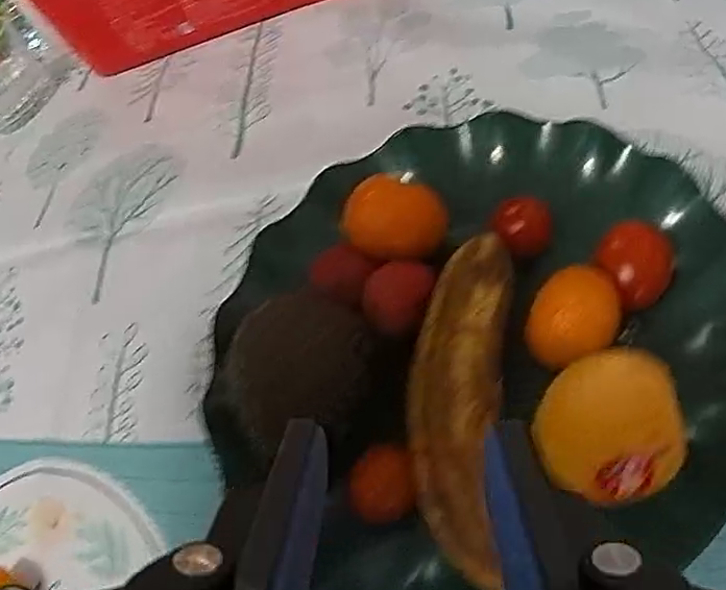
Now determine: point (x=214, y=82) or point (x=633, y=297), which is farther from the camera? point (x=214, y=82)
What's the distance from my viewpoint to point (x=526, y=73)? Use inches. Roughly is fine. Say it as you would aloud. fourteen inches
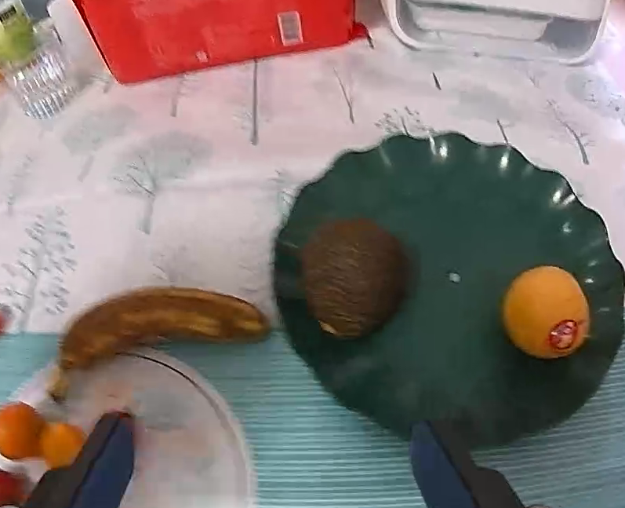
Now determine: point (x=277, y=462) or point (x=428, y=446), which is farther from the camera? point (x=277, y=462)
What's the distance from my viewpoint to point (x=292, y=375)? Use inches. Roughly is fine. Say it as you would aloud. eleven inches
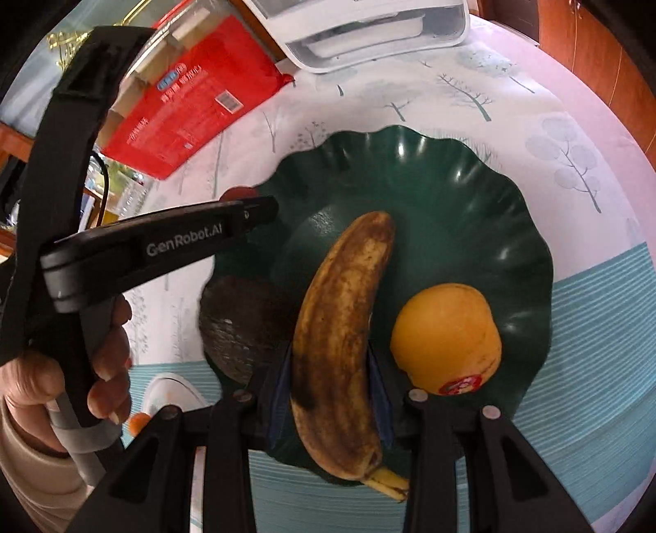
Now determine: point (x=355, y=86) or point (x=140, y=308), which is farther from the camera? point (x=140, y=308)
What's the distance from my viewpoint to point (x=508, y=400)? Use inches. Roughly is fine. Say it as you would aloud. four inches
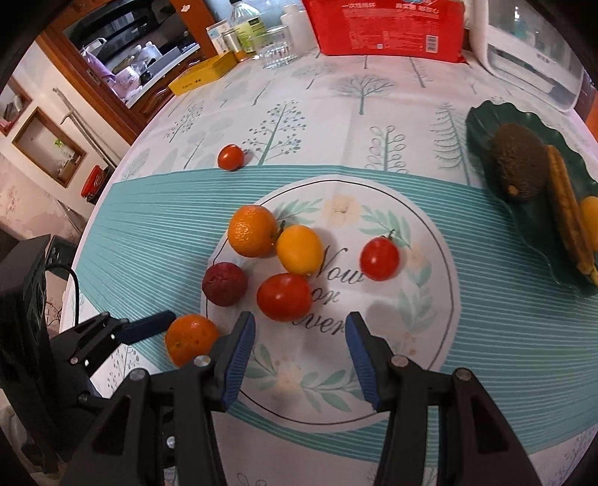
Now determine: point (x=135, y=219) or point (x=469, y=193), which is farther from the camera? point (x=135, y=219)
What's the distance from my viewpoint to point (x=491, y=258)? Use inches. Roughly is fine. Say it as you would aloud. five inches
